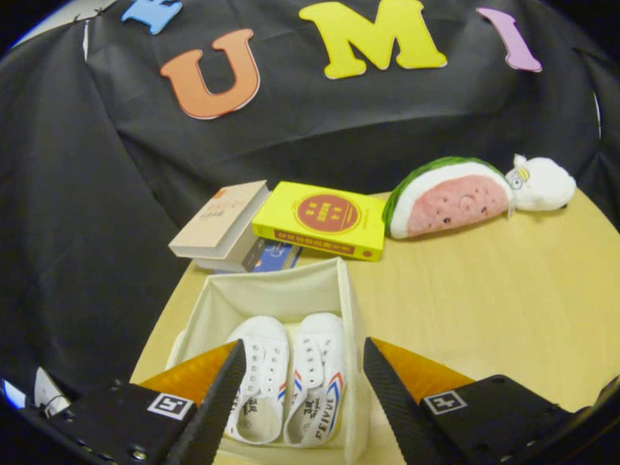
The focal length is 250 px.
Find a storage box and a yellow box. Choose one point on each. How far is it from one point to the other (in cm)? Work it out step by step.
Storage box: at (289, 293), depth ≈ 33.3 cm
Yellow box: at (317, 218), depth ≈ 51.9 cm
Difference across the image ≈ 13.7 cm
Depth difference = 51.9 − 33.3 = 18.6 cm
Distance = √(difference across the image² + depth difference²) = √(13.7² + 18.6²) = 23.1 cm
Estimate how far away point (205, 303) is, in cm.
31.4
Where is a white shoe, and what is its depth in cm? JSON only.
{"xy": [320, 379], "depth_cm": 25.6}
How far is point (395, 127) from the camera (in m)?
0.640
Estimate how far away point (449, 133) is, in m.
0.615
